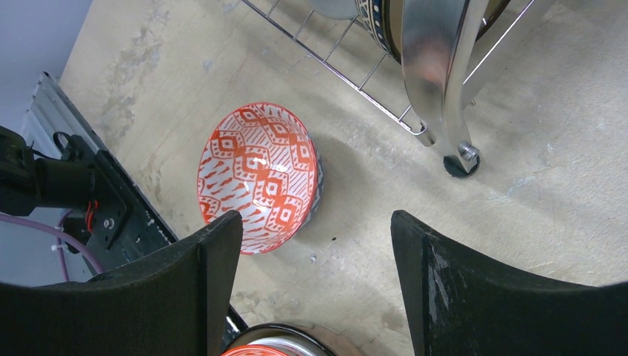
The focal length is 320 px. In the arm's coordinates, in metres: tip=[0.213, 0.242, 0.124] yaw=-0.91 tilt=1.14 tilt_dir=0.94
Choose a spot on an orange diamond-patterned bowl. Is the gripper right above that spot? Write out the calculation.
Orange diamond-patterned bowl: pixel (260, 168)
Going straight down, the gripper lands at: (393, 224)
Offset right in the picture ≈ -0.118 m
Offset up in the picture ≈ 0.054 m
Picture right, in the arm's axes = (cos(yaw), sin(yaw)) = (cos(-0.91), sin(-0.91)) = (0.614, -0.790)
Picture up, in the arm's axes = (-sin(yaw), cos(yaw)) = (0.790, 0.614)
Move = offset right × picture right + offset up × picture up = -0.118 × (0.614, -0.790) + 0.054 × (0.790, 0.614) = (-0.030, 0.126) m
New position = tip + move = (0.213, 0.242) + (-0.030, 0.126) = (0.183, 0.368) m
Distance to move = √((-0.030)² + 0.126²) = 0.130 m
Lined up (within 0.02 m)? 0.130 ≥ 0.02, so no
